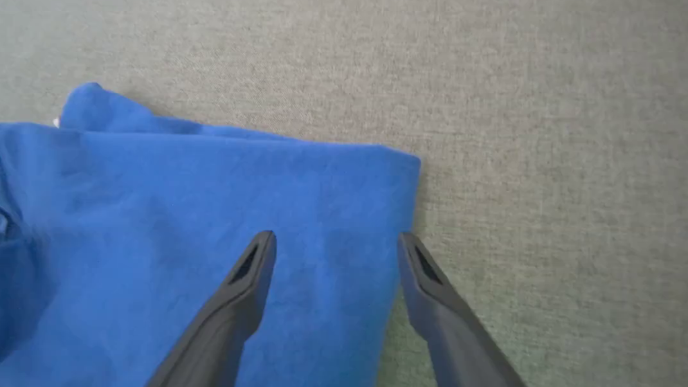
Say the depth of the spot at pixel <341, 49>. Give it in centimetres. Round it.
19 centimetres
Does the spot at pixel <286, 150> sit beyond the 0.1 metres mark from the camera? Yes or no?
yes
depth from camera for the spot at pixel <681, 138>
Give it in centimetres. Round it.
13 centimetres
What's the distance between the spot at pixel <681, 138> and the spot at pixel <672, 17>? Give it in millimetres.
71 millimetres
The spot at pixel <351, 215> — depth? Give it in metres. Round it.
0.14 metres
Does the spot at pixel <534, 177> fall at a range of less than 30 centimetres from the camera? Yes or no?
yes
